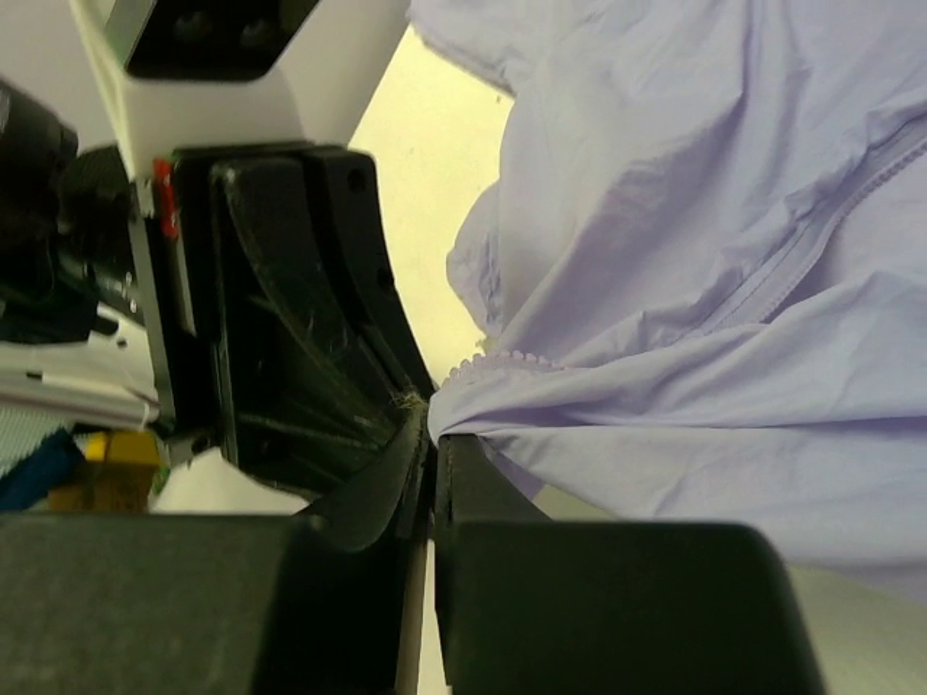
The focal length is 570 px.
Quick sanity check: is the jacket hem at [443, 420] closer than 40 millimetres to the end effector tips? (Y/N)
Y
